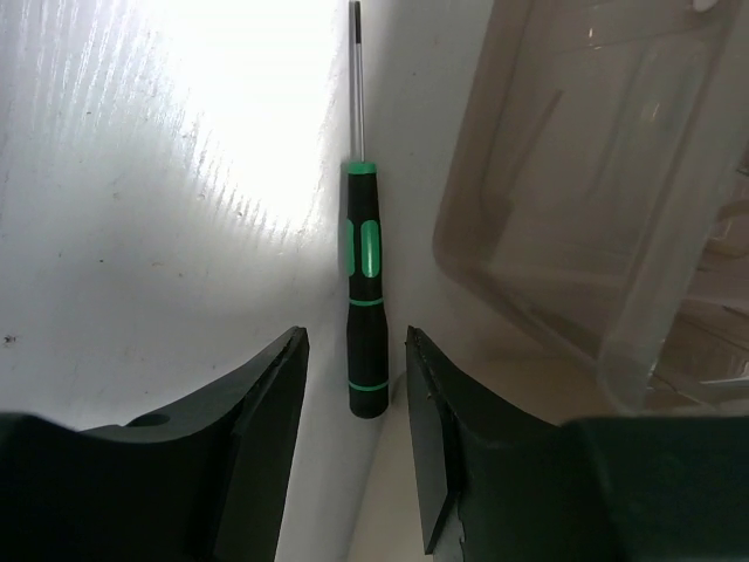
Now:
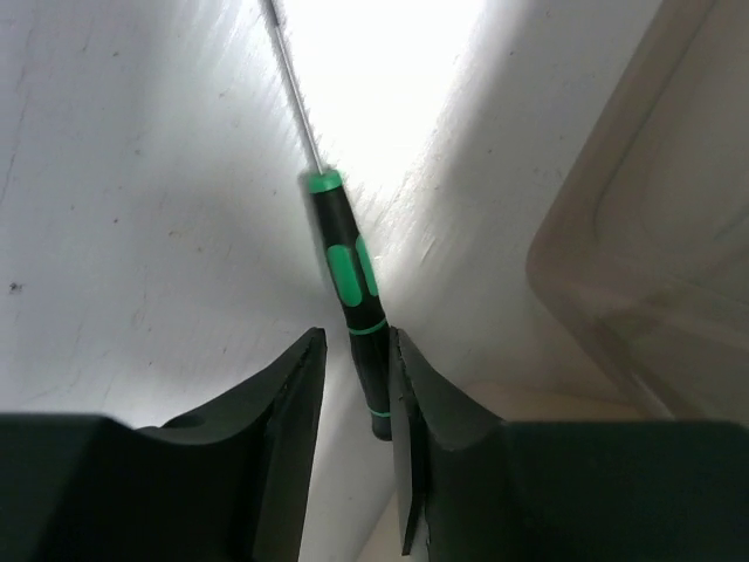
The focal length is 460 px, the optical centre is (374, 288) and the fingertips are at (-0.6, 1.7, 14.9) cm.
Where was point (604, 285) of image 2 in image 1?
[503, 257]
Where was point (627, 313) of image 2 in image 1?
[532, 279]
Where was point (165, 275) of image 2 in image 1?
[152, 304]
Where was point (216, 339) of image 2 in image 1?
[205, 357]
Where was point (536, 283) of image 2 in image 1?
[445, 265]
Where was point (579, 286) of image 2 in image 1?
[484, 262]
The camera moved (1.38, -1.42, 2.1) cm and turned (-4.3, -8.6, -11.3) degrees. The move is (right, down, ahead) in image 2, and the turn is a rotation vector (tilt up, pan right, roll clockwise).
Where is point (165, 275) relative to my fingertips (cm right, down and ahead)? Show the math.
In image 1: (152, 304)
Lens distortion: small
Corrected for the turn = (152, 304) rotated by (4.3, 8.6, 11.3) degrees = (235, 235)
Parallax in x = 235 - 165 = 70 px
Pixels from centre = 235 - 374 = -139 px
Depth = (focal length * move right - pixels from centre * move ahead) / parallax = (460 * 1.38 - (-139) * 2.1) / 70 = (634.8 - (-291.9)) / 70 = 926.7 / 70 = 13.2 cm
Right of the camera = (x - centre x) * depth / focal length = (165 - 374) * 13.2 / 460 = -6.0 cm
Down from the camera = (y - centre y) * depth / focal length = (275 - 288) * 13.2 / 460 = -0.4 cm
Offset = (right, down, depth) - fingertips = (-6.0, -0.4, 13.2) - (-0.6, 1.7, 14.9) = (-5.4, -2.1, -1.7) cm
Would the fingertips close on that exact spot? no
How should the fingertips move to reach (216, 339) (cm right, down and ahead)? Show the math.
In image 1: (205, 357)
Lens distortion: small
Corrected for the turn = (205, 357) rotated by (4.3, 8.6, 11.3) degrees = (274, 294)
Parallax in x = 274 - 216 = 58 px
Pixels from centre = 274 - 374 = -100 px
Depth = (focal length * move right - pixels from centre * move ahead) / parallax = (460 * 1.38 - (-100) * 2.1) / 58 = (634.8 - (-210)) / 58 = 844.8 / 58 = 14.6 cm
Right of the camera = (x - centre x) * depth / focal length = (216 - 374) * 14.6 / 460 = -5.0 cm
Down from the camera = (y - centre y) * depth / focal length = (339 - 288) * 14.6 / 460 = 1.6 cm
Offset = (right, down, depth) - fingertips = (-5.0, 1.6, 14.6) - (-0.6, 1.7, 14.9) = (-4.4, -0.1, -0.3) cm
Would the fingertips close on that exact spot? maybe
